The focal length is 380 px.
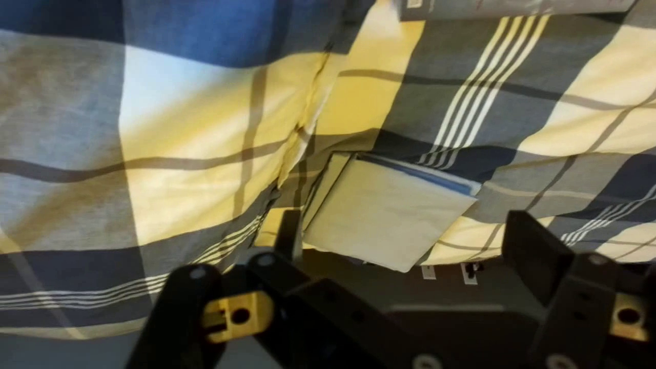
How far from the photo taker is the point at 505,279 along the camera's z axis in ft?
6.759

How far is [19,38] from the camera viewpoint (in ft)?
0.577

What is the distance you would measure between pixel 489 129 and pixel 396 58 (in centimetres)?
14.4

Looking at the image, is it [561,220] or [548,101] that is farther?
[561,220]

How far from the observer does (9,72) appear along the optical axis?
182 millimetres

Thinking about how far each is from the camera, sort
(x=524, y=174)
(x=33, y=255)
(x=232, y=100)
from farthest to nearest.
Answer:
1. (x=524, y=174)
2. (x=33, y=255)
3. (x=232, y=100)

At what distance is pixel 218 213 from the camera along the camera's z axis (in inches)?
11.62

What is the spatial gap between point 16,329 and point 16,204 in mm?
219

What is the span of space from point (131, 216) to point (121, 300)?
130 millimetres

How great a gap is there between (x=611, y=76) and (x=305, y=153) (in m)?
0.313

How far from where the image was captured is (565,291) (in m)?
0.093

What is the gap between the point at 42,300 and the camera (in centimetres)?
31.0

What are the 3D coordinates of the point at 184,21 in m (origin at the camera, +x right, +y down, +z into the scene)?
(-0.071, -0.079, 0.182)

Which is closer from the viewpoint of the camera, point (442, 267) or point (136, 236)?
point (136, 236)

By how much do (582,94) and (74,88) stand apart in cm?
42.7

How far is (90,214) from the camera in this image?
0.245m

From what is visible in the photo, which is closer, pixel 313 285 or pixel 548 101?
pixel 313 285

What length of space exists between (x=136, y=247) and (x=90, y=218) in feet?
0.151

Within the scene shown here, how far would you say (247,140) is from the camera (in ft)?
0.804

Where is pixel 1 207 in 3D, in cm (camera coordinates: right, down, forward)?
(-19.1, 1.3, 21.9)

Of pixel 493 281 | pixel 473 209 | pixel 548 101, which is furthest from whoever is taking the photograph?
pixel 493 281

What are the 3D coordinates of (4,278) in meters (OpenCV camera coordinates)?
(-0.235, 0.067, 0.272)

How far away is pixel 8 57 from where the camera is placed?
7.05 inches
